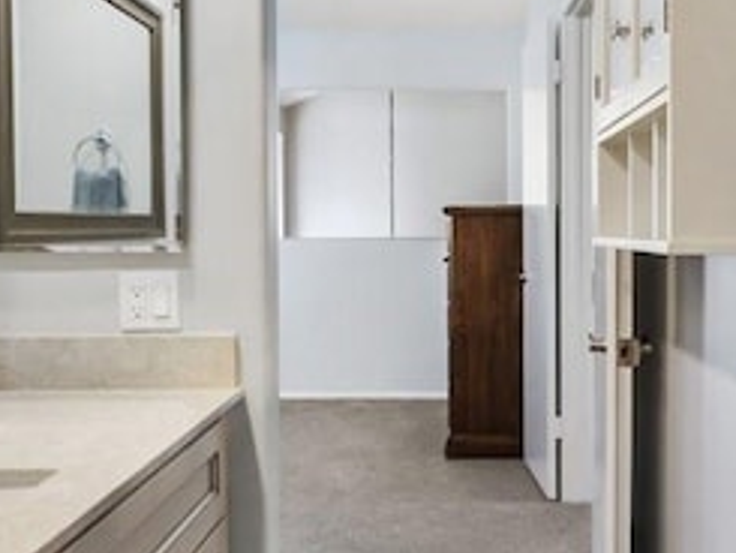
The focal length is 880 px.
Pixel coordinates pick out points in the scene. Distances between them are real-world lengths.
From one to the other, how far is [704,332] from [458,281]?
3.07 meters

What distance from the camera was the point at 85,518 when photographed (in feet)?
3.55

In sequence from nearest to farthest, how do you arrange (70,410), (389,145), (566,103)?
(70,410)
(566,103)
(389,145)

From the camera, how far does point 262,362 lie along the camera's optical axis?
1859mm

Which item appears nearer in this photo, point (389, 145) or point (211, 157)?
point (211, 157)

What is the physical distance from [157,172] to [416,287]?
4.33 metres

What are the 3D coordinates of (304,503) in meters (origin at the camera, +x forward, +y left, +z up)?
(3.93, 0.26, -0.99)

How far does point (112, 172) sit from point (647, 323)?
4.15 ft

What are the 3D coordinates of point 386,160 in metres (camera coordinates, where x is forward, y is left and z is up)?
(6.08, -0.15, 0.81)

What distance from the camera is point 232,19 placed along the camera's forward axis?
1817 mm

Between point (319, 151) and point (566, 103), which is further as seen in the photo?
point (319, 151)

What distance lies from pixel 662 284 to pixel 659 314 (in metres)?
0.09

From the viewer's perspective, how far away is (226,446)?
1.84m

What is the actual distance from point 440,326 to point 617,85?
4695mm

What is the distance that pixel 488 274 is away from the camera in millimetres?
4583

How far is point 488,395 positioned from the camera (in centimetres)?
462

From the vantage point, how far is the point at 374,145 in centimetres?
607

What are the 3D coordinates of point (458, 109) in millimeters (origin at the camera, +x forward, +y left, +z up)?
(6048, -648, 1169)

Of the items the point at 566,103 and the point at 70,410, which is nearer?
the point at 70,410

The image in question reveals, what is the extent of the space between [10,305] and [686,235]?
141 centimetres

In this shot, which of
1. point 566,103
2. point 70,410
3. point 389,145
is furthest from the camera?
point 389,145

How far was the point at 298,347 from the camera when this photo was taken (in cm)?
616

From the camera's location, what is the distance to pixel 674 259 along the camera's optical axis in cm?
174
